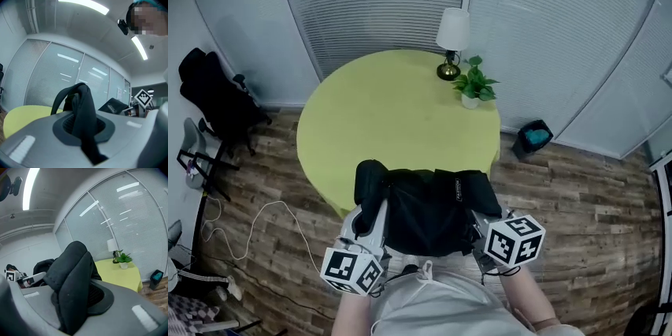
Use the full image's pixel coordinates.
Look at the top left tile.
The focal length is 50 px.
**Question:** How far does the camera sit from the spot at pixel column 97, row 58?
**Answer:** 163.0 centimeters.

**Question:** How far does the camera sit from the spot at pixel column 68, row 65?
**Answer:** 121.9 centimeters.

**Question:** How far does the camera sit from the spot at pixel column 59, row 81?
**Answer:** 107.1 centimeters.

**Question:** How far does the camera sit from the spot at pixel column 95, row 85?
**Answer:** 144.8 centimeters.

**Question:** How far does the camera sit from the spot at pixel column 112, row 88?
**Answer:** 177.6 centimeters.

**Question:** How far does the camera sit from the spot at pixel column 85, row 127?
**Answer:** 6.3 centimeters.

